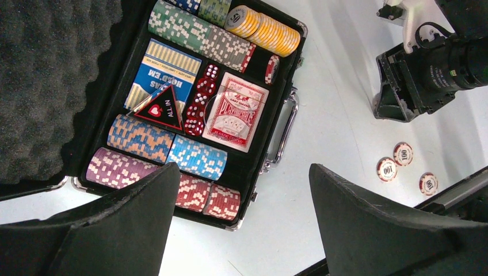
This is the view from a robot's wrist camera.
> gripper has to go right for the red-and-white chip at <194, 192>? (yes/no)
No.
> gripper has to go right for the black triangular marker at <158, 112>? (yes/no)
No.
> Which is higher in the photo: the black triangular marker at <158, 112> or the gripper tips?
The black triangular marker at <158, 112>.
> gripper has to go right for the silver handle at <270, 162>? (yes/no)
Yes.
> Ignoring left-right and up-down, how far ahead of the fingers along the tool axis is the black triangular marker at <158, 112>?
Approximately 13.0cm.
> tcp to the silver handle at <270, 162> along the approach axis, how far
Approximately 10.8cm.
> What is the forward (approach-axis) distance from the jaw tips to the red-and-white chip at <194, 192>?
Approximately 5.7cm.
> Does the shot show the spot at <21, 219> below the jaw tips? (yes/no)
Yes.
